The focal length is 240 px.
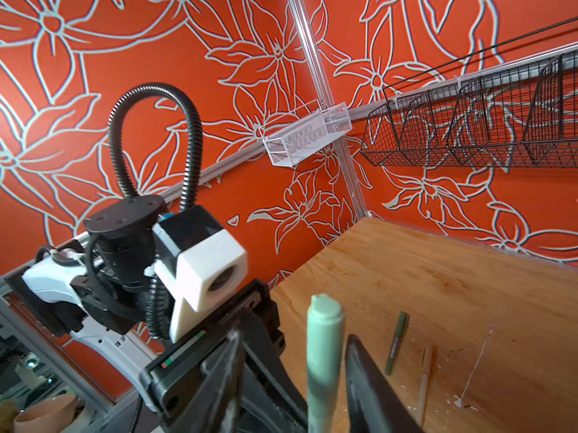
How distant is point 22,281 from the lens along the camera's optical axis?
36.9cm

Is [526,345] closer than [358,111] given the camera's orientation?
Yes

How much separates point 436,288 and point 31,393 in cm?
136.4

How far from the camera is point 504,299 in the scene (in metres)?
0.494

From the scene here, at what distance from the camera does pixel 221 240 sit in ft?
0.445

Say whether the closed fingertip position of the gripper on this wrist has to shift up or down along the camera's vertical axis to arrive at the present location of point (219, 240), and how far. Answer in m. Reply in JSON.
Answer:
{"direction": "up", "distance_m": 0.036}

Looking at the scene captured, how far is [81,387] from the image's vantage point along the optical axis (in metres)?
0.670

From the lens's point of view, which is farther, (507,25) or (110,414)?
(110,414)

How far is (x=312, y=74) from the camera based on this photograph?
0.847 m

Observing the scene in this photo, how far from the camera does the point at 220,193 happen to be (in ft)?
2.518

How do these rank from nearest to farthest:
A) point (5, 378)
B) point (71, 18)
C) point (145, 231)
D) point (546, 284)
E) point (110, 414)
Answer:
point (145, 231), point (546, 284), point (71, 18), point (110, 414), point (5, 378)

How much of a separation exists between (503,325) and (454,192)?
1.076ft

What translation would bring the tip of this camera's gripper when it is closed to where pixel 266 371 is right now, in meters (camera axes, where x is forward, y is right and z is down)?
(0.059, -0.015, 0.043)

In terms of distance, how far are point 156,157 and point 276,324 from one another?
0.627 m

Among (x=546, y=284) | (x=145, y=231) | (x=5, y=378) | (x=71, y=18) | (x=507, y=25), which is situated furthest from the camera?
(x=5, y=378)

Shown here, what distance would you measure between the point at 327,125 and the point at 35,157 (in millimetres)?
752

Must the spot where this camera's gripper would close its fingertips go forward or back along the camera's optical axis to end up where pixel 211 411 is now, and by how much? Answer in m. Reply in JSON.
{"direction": "back", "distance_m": 0.033}

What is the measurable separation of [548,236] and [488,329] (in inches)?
10.01

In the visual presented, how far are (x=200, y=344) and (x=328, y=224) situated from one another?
0.856 metres

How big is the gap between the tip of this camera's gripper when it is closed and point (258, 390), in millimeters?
73

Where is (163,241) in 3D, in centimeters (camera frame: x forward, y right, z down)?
(13.2, -6.7, 1.2)

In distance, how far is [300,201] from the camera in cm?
91.0

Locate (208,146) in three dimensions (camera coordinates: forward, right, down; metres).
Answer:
(0.732, -0.242, -0.199)

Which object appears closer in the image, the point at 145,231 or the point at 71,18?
the point at 145,231

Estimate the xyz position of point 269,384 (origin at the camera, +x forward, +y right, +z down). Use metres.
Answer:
(0.156, -0.012, 0.099)

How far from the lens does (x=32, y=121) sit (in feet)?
1.826

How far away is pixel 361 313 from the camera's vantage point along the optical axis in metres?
0.614
